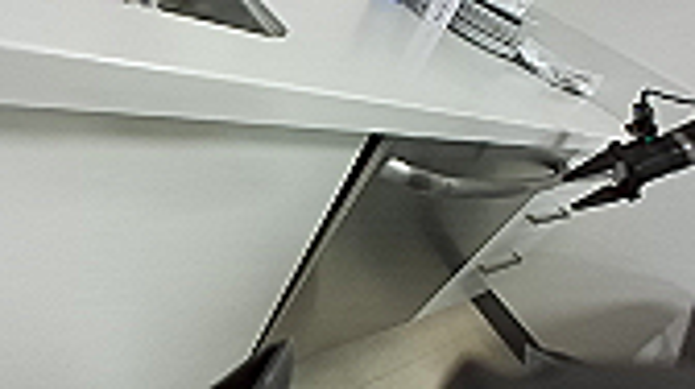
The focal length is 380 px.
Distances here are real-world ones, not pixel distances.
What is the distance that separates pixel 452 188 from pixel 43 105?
0.46 m

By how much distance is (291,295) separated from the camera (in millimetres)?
673

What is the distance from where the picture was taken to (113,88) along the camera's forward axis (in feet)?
0.81

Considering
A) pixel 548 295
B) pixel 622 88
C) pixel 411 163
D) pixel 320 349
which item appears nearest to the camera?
pixel 411 163

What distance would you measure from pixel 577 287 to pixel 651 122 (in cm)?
86.4

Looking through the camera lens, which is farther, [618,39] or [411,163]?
[618,39]

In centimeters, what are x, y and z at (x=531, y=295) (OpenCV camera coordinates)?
(69.1, 38.0, 141.0)

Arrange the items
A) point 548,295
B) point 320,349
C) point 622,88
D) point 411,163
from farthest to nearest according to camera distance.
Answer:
1. point 548,295
2. point 622,88
3. point 320,349
4. point 411,163

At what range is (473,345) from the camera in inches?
57.79

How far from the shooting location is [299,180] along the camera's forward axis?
17.81 inches

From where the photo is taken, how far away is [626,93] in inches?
46.10

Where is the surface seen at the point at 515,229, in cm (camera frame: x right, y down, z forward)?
(48.6, 10.2, 109.1)

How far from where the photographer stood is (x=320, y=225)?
560 mm

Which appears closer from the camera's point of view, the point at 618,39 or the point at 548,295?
the point at 618,39

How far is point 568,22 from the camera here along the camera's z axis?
1277mm

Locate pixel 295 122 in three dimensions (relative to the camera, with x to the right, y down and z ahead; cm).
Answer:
(-4.8, -6.8, 35.3)

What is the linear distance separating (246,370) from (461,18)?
112.0cm

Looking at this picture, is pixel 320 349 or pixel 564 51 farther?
pixel 564 51

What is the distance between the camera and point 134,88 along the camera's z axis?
25.2 cm

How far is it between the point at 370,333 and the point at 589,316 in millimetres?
764

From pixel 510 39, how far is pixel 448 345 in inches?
42.03

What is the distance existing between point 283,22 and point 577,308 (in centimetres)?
135.5

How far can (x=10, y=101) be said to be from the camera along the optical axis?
0.726 feet
